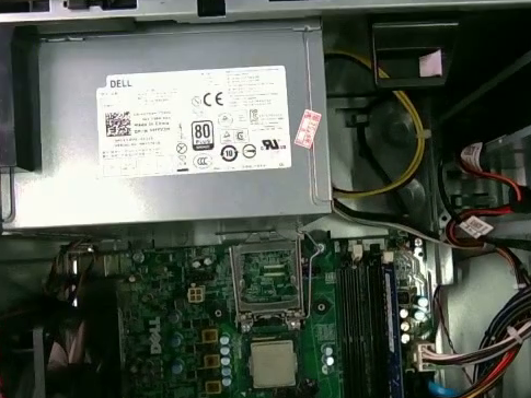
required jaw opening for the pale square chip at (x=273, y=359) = 3cm
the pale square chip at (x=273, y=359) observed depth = 31cm
